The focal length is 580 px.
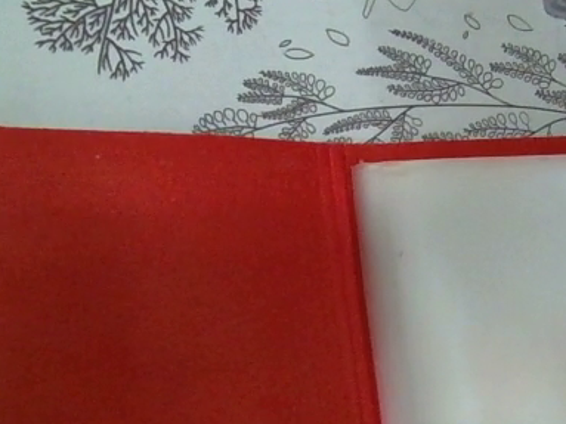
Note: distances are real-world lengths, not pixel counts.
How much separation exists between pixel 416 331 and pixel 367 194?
3.1cm

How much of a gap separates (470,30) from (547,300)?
0.07 meters

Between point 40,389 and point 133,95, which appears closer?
point 40,389

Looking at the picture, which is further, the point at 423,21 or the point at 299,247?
the point at 423,21

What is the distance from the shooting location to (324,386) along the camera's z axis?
109mm

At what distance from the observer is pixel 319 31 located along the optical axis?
0.427ft

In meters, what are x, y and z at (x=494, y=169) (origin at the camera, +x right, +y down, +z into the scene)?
(0.049, -0.010, 0.130)

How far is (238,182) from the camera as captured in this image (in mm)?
114

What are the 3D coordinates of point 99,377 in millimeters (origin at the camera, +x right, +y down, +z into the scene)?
(-31, 29, 100)

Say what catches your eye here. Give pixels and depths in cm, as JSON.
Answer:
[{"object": "pale pocket", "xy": [516, 384], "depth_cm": 11.9}]

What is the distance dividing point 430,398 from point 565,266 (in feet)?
0.15

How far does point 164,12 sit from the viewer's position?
0.408 ft

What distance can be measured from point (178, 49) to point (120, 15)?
1.3 cm

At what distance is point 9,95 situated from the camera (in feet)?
0.38

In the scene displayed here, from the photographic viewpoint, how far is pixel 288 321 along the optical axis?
11.0 centimetres

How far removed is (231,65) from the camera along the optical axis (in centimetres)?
12.4

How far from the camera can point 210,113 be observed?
0.12 m
